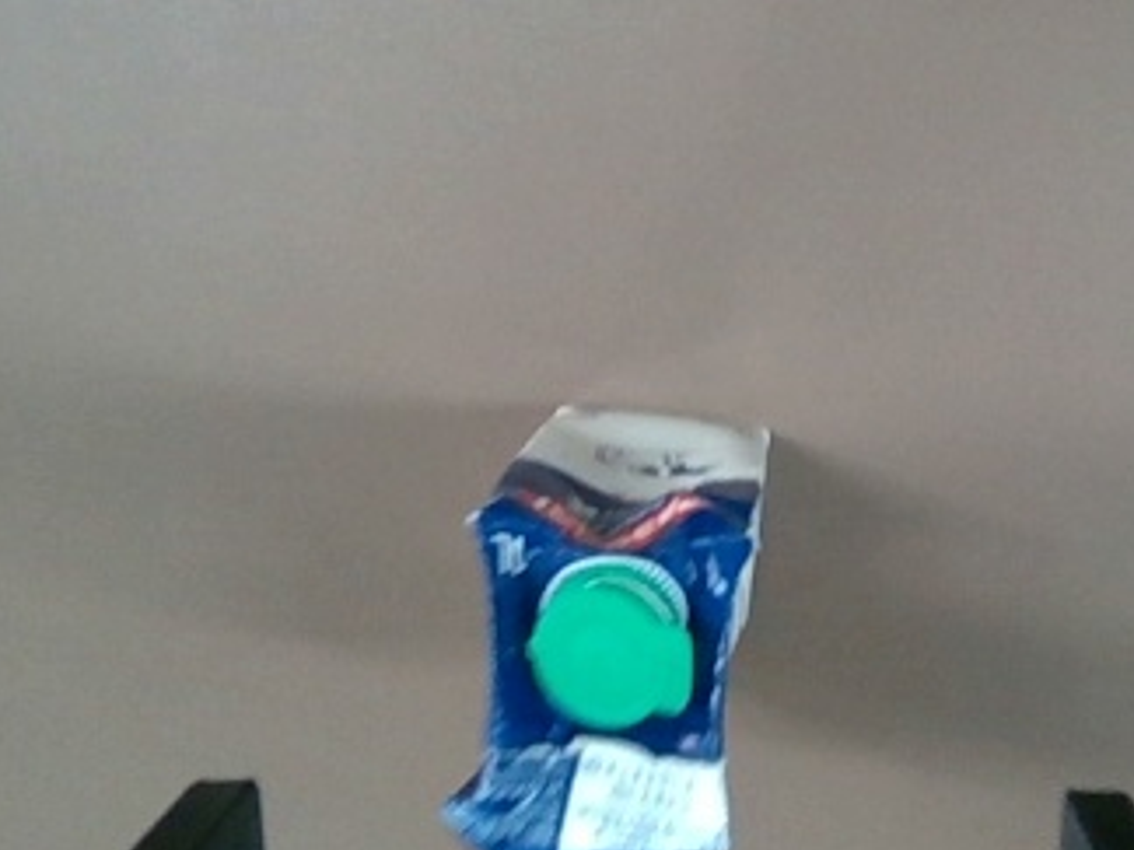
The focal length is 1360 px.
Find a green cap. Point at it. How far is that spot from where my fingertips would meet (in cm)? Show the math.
Where the fingertips would meet: at (675, 823), depth ~ 16.4 cm
Green cap: at (610, 648), depth ~ 30.1 cm
Ahead = object depth - fingertip depth = 30.1 - 16.4 = 13.7 cm
Right of the fingertips ~ -2.3 cm
Down from the fingertips ~ 1.1 cm
Total distance = sqrt(ahead**2 + right**2 + down**2) = sqrt(13.7**2 + (-2.3)**2 + 1.1**2) = 13.9 cm
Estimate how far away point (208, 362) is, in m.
0.495
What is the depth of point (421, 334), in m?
0.492
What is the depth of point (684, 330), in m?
0.490
